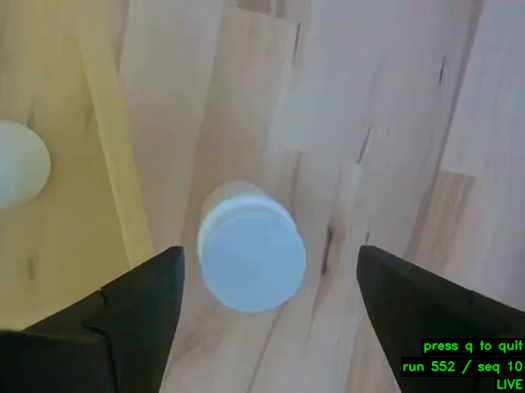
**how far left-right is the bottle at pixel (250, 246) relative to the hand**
0.7 cm left

